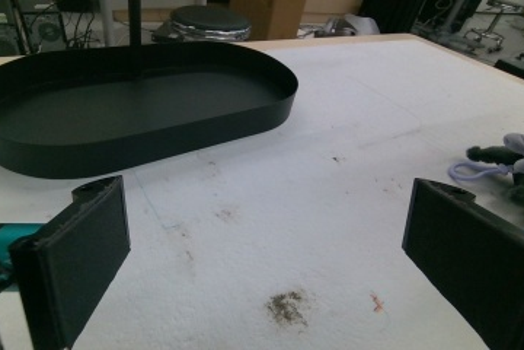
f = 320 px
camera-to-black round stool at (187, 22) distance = 1127 mm.
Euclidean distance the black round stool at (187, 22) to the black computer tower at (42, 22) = 713 mm.
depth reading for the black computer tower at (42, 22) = 1362 mm.
